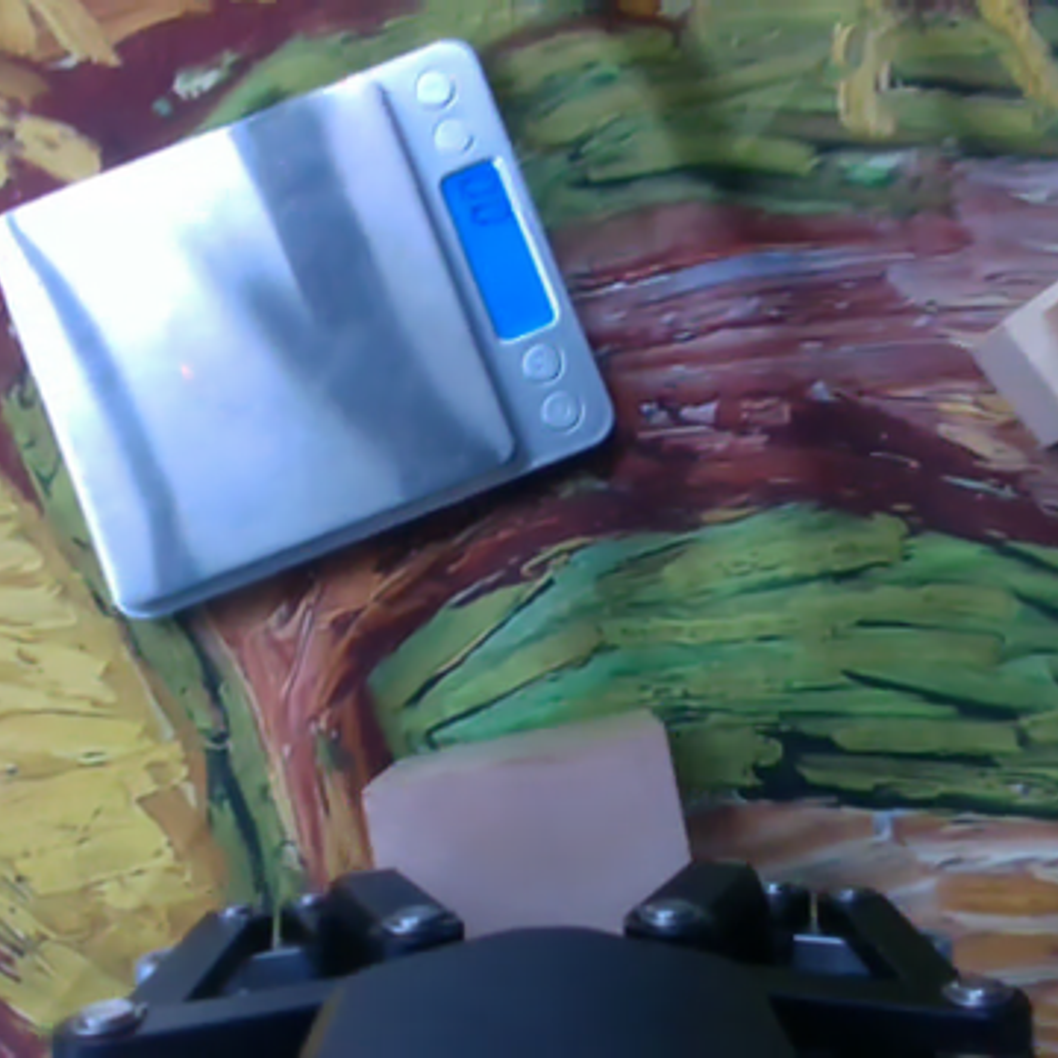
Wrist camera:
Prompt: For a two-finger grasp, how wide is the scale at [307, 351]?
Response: approximately 12.6 centimeters

